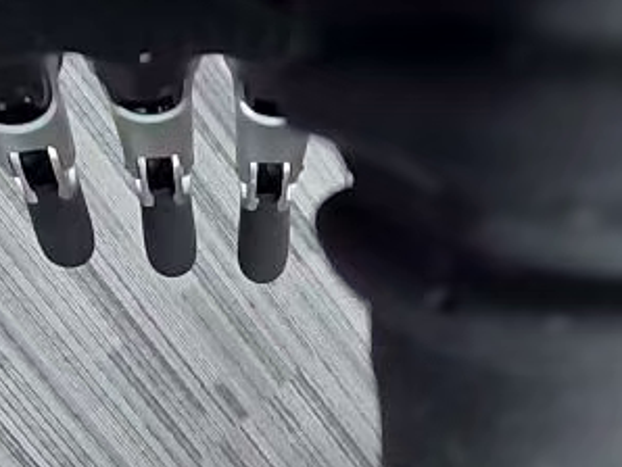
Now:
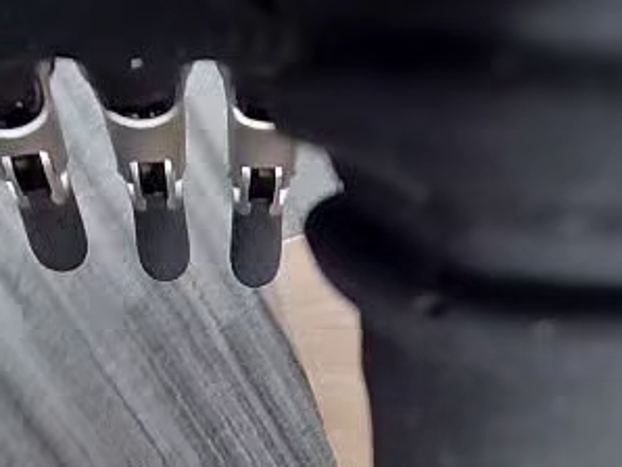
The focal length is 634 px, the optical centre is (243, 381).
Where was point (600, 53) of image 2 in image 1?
on the gripper
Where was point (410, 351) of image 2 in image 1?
on the gripper
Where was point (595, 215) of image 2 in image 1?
on the gripper
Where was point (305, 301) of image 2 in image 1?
out of view
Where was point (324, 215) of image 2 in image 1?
on the gripper
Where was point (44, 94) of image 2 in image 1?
on the gripper
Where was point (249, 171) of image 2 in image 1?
on the gripper
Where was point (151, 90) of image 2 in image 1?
on the gripper
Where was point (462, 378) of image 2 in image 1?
on the gripper
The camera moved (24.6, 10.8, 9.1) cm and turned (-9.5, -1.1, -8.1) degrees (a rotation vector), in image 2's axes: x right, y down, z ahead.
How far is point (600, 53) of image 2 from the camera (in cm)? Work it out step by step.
Match in image 1: it moves with the camera, so can't triangulate
Estimated depth ≈ 3.7 cm
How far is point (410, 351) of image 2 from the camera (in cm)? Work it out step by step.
Match in image 1: it moves with the camera, so can't triangulate
Estimated depth ≈ 5.1 cm
